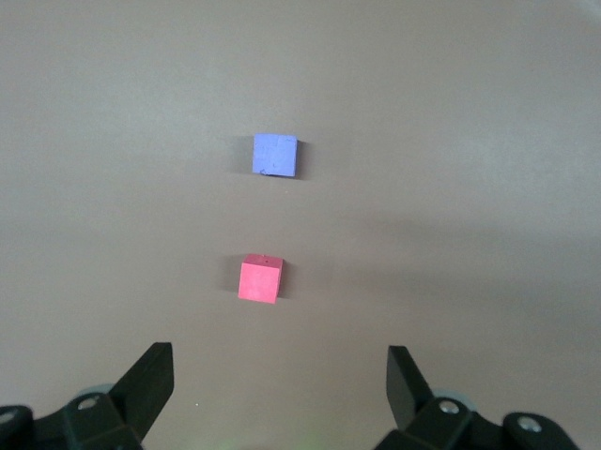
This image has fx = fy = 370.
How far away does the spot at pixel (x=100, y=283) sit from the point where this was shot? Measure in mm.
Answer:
Maybe 637 mm.
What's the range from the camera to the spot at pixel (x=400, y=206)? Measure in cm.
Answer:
Roughly 60 cm.
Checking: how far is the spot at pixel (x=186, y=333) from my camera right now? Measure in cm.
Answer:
Close to 65 cm.
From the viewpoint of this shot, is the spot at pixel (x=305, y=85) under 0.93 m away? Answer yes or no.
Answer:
Yes
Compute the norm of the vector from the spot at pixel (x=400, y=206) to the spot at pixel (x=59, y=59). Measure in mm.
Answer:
~597 mm
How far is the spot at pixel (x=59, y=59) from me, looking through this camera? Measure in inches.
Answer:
I'd estimate 23 in.
